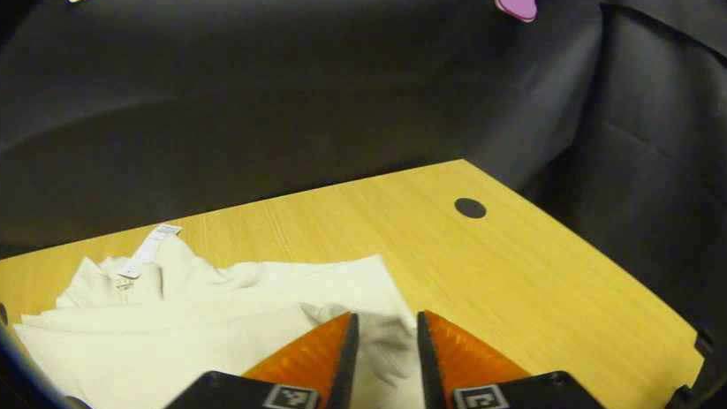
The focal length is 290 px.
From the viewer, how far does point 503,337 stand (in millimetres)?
217

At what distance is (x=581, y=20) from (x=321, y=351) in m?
0.820

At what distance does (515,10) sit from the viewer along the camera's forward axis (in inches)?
11.89

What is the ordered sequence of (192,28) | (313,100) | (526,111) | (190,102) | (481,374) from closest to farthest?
(481,374) < (192,28) < (190,102) < (313,100) < (526,111)

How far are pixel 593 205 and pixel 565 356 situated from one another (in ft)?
1.958

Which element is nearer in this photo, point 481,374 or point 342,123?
point 481,374

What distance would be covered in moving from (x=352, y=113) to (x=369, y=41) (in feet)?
0.365

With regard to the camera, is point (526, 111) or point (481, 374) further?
point (526, 111)

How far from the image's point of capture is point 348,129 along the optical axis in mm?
370

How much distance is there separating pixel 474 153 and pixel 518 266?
0.311 meters

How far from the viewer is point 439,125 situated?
445mm

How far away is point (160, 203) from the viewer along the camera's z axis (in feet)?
1.003

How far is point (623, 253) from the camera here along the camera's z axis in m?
0.520

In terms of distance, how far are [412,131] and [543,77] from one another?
35.5cm

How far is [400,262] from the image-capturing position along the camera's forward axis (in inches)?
11.81

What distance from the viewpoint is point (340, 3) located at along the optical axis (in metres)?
0.238

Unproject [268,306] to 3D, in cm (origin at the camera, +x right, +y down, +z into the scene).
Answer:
(-8.7, 10.3, 22.8)

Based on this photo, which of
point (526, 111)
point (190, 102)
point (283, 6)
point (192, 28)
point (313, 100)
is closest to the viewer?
point (192, 28)

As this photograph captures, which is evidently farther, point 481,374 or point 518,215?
point 518,215

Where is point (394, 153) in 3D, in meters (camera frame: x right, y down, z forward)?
(0.048, -0.093, 0.442)

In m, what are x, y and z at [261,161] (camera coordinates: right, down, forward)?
(-0.133, -0.063, 0.348)

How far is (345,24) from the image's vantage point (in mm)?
259

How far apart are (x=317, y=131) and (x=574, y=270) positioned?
0.409 metres
